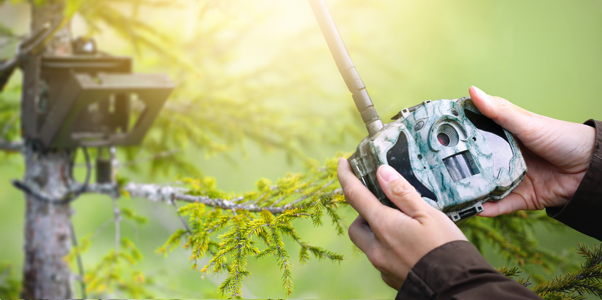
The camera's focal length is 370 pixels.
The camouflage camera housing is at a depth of 29.8 cm.
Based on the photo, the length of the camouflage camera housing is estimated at 14.0 cm.
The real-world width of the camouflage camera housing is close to 9.0 cm.
